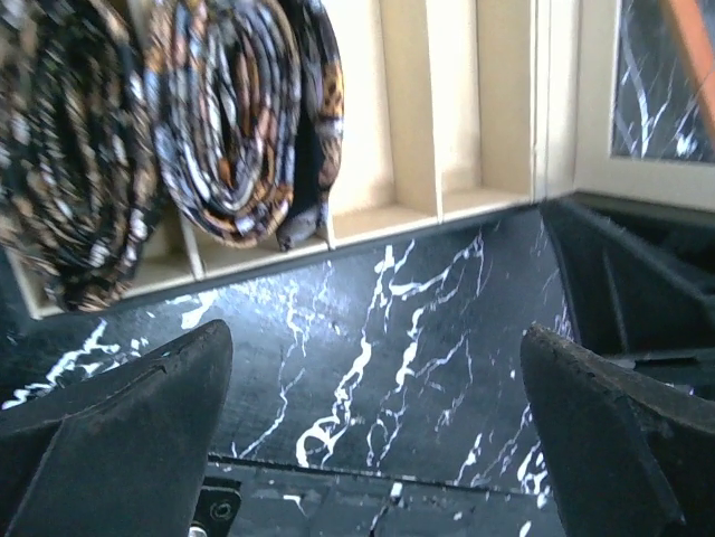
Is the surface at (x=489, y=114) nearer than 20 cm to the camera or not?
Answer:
Nope
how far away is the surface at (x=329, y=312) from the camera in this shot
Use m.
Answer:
About 0.283 m
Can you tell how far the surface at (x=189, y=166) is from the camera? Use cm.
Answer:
About 17.2 cm
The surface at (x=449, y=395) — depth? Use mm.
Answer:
About 340 mm
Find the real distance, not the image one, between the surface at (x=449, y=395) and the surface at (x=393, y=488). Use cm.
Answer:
About 7.9 cm
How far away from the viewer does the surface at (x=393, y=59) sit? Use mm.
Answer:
About 247 mm
